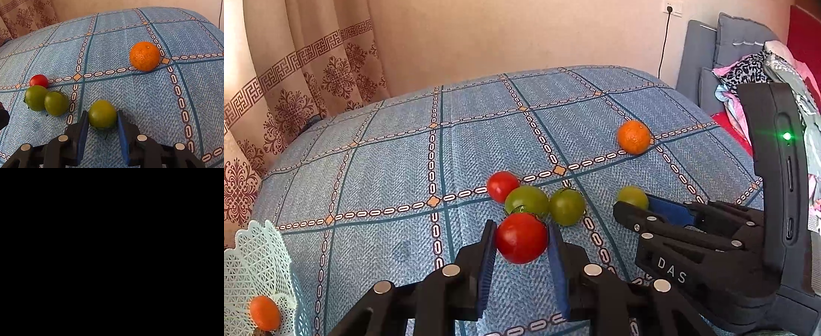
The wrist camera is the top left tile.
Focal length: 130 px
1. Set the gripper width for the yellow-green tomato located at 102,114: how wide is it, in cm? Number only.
2.6
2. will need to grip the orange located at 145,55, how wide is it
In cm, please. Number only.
3.9
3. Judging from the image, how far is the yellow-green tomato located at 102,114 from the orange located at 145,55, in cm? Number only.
8.2
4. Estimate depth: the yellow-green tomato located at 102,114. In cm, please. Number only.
10.9
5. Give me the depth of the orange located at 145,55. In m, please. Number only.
0.138
